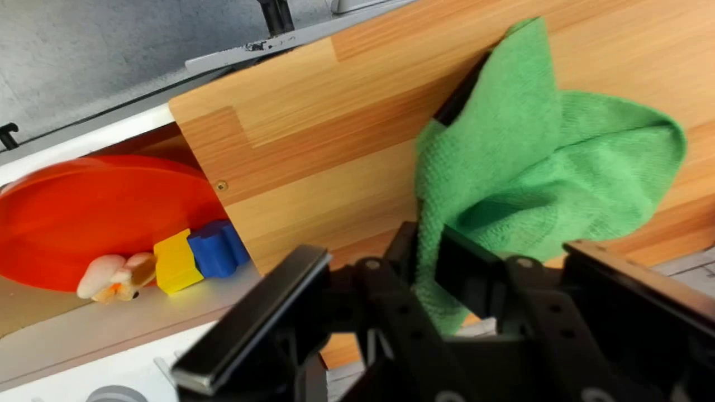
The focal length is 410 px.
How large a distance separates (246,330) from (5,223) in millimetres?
347

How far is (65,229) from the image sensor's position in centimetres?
34.2

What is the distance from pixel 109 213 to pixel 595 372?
1.185ft

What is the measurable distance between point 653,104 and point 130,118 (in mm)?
341

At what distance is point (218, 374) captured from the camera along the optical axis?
0.080 metres

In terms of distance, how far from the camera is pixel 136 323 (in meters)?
0.343

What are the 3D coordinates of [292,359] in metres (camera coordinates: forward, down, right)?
(0.095, 0.036, -0.016)

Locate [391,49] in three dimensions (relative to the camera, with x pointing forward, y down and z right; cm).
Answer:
(24.4, -9.1, 1.9)

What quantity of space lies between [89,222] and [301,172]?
201 millimetres

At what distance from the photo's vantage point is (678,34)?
0.804 ft

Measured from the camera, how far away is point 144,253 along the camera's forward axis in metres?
0.375

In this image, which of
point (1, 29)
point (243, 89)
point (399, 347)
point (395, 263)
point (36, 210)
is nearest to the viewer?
point (399, 347)

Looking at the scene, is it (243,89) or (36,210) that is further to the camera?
(36,210)

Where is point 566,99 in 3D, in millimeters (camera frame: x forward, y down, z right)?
(221, -56, 111)

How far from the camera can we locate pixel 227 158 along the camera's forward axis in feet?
0.871

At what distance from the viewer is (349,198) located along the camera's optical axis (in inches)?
11.22

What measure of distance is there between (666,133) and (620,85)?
53 mm

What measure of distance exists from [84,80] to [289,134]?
2.458 ft

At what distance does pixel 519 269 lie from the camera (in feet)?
0.395

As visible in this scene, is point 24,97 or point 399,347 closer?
point 399,347

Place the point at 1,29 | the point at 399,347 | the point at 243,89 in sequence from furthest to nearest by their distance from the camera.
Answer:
the point at 1,29
the point at 243,89
the point at 399,347

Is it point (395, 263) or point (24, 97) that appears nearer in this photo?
point (395, 263)

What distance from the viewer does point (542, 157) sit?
22.1cm
